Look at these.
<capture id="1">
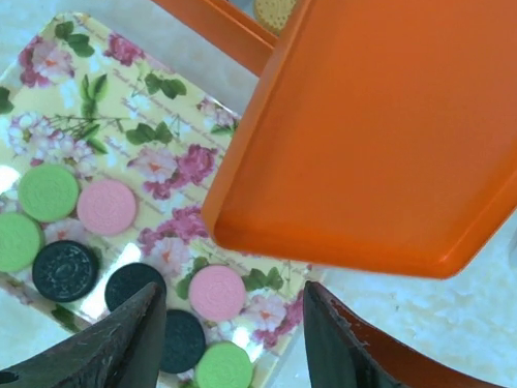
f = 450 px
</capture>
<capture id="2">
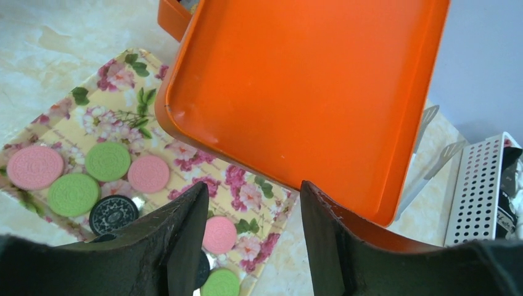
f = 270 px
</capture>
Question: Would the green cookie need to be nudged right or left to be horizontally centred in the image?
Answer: Right.

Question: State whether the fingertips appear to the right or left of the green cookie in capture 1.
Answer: Right.

